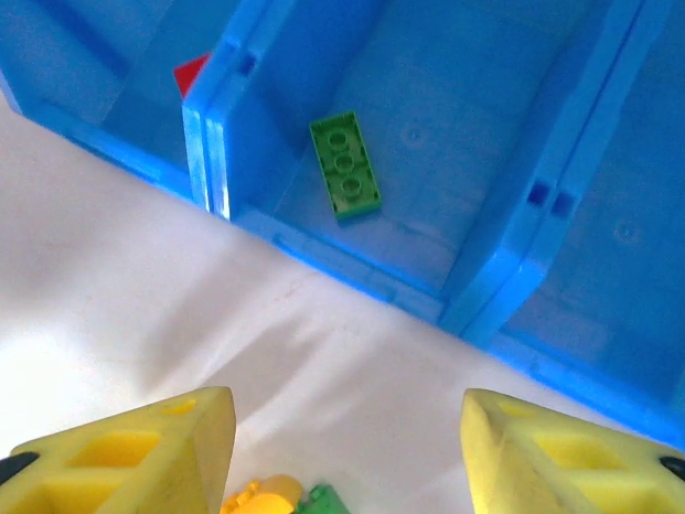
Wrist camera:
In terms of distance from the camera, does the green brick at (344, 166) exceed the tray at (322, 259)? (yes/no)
yes

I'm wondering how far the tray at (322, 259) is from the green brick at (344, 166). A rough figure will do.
approximately 74 millimetres

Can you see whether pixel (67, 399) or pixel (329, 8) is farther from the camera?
pixel (67, 399)

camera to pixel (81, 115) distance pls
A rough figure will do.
approximately 302 millimetres

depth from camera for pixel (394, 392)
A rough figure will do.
approximately 279 millimetres

